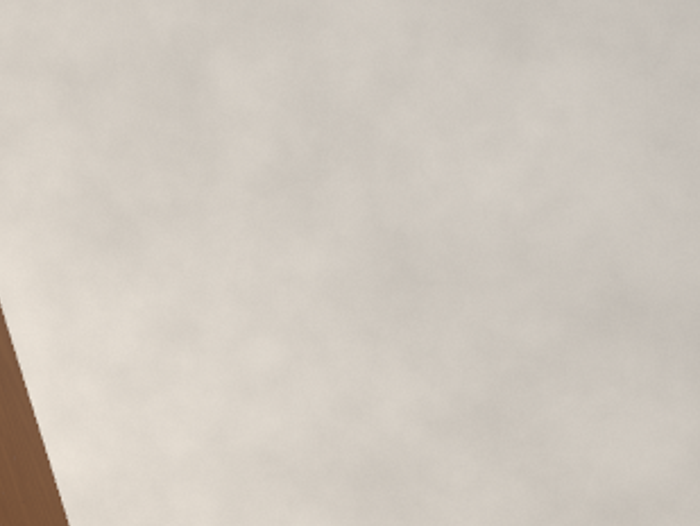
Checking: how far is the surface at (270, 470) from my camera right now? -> The camera is separated from the surface at (270, 470) by 48.7 centimeters.
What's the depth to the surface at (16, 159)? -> The distance between the lens and the surface at (16, 159) is 48.4 centimeters.
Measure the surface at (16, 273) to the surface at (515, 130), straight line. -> Between the surface at (16, 273) and the surface at (515, 130), the distance is 20.9 centimeters.
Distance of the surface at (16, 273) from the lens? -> From where the picture was taken, the surface at (16, 273) is about 49.5 centimeters away.
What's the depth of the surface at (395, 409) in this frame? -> Along the camera's viewing axis, the surface at (395, 409) is 46.8 centimeters out.
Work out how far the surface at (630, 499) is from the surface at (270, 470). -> The segment joining the surface at (630, 499) and the surface at (270, 470) has a length of 14.1 centimeters.
